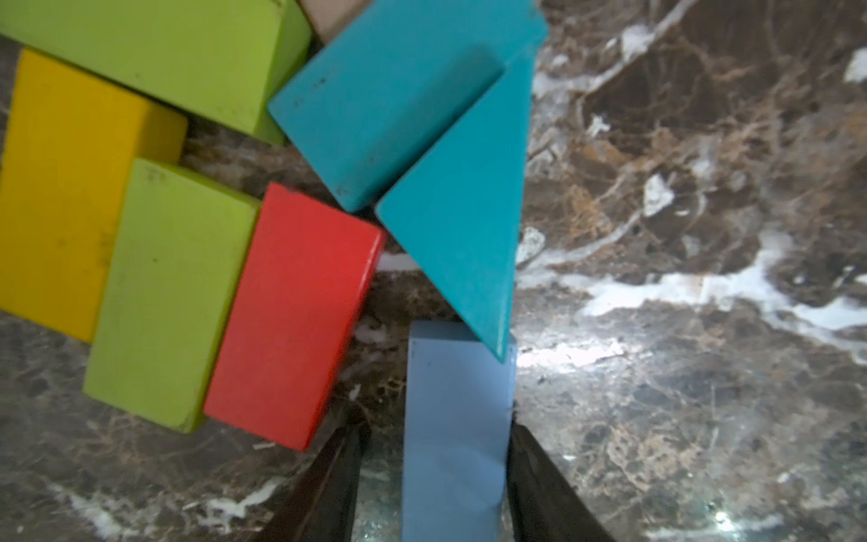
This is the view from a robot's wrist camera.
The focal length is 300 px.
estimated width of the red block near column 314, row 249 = 30mm
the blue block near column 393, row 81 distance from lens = 68mm
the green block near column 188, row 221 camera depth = 72mm
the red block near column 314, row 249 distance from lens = 73mm
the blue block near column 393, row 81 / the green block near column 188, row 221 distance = 57mm
